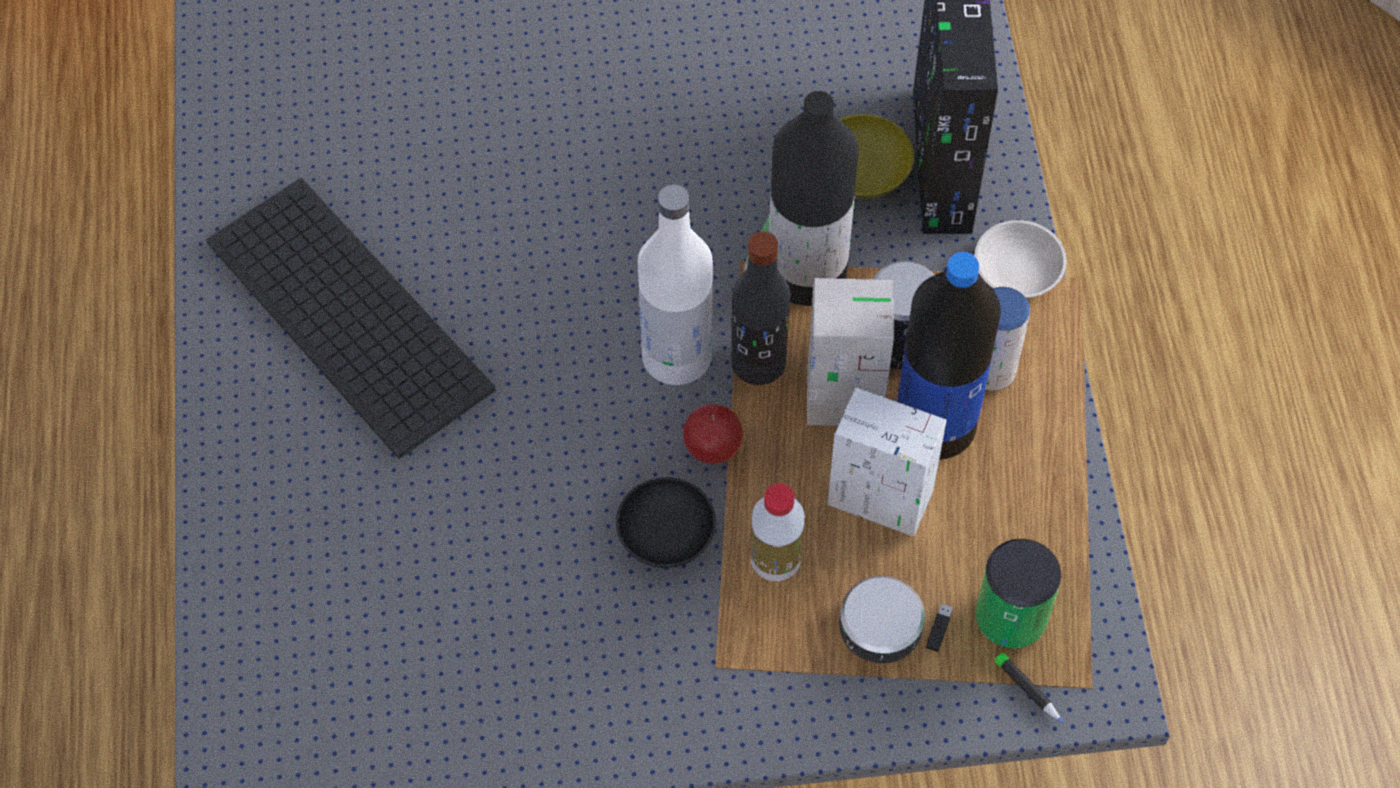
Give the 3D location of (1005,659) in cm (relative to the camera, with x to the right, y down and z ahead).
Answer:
(30.7, 26.7, 232.5)

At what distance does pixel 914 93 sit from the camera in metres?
2.672

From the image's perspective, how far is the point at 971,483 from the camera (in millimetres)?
2438

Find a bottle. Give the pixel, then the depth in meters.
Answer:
[813, 196], 2.363 meters

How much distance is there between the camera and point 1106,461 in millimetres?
2453

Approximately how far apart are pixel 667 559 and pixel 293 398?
0.449 metres

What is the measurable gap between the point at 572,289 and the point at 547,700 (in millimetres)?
487

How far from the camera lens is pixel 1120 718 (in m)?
2.309

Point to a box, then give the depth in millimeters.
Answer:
(885, 461), 2296 millimeters

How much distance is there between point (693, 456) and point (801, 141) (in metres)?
0.353

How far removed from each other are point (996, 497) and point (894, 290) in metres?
0.242

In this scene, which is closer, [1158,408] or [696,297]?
[696,297]

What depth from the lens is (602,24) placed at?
2744 mm

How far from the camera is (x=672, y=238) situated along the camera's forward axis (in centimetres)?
229.2

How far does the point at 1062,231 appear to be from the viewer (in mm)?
3634

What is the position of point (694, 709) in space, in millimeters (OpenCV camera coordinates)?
(-5, 315, 2315)

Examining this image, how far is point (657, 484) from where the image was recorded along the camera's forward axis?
2415 millimetres

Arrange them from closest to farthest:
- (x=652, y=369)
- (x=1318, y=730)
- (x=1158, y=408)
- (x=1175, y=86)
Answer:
(x=652, y=369) → (x=1318, y=730) → (x=1158, y=408) → (x=1175, y=86)

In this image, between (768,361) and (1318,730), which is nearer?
(768,361)
